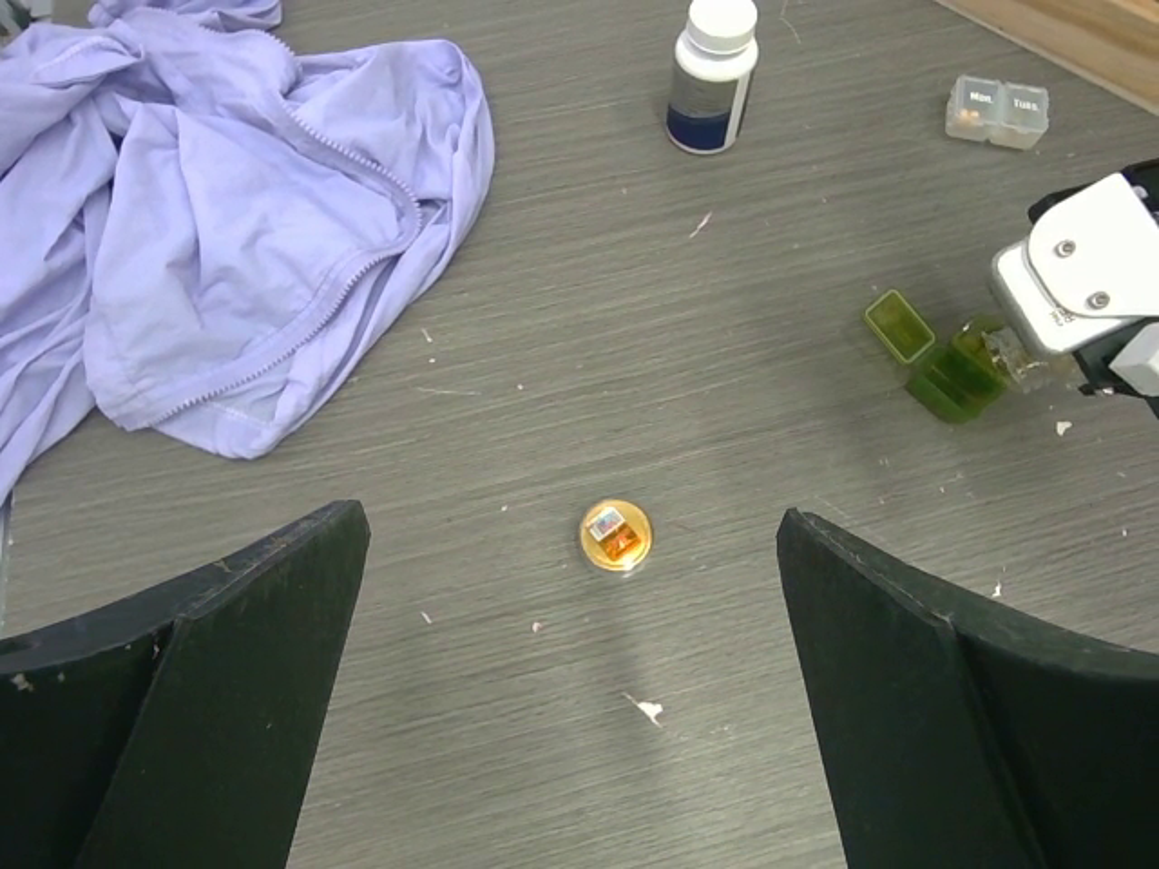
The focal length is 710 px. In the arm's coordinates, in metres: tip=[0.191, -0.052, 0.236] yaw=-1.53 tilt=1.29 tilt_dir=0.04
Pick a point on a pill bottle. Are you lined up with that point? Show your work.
Pill bottle: pixel (718, 53)
Where the gripper would land if lowered straight down: (584, 648)
Error right in the image ≈ 0.078 m
Error up in the image ≈ 0.320 m
Image right, in the arm's axes = (cos(yaw), sin(yaw)) = (cos(-1.53), sin(-1.53)) = (0.041, -0.999)
Image up, in the arm's axes = (-sin(yaw), cos(yaw)) = (0.999, 0.041)
Move = error right × image right + error up × image up = 0.078 × (0.041, -0.999) + 0.320 × (0.999, 0.041) = (0.323, -0.065) m
Target = tip + move = (0.191, -0.052) + (0.323, -0.065) = (0.514, -0.117) m
Length of the move = √(0.323² + (-0.065)²) = 0.329 m
Lined up (within 0.02 m)? 0.329 ≥ 0.02, so no
